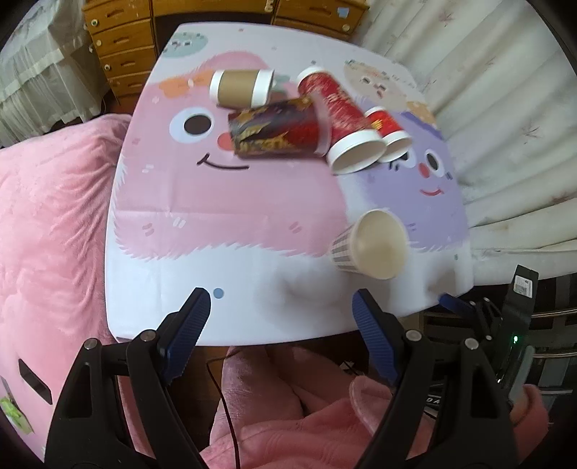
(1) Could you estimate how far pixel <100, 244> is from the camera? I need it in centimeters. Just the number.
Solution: 35.6
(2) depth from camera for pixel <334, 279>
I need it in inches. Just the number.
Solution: 11.2
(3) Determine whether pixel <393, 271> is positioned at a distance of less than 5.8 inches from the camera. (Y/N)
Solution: N.
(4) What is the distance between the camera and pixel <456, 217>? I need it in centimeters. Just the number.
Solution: 37.7
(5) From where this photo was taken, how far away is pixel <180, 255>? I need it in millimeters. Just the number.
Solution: 245
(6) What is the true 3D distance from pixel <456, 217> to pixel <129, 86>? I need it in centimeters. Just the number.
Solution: 143.2
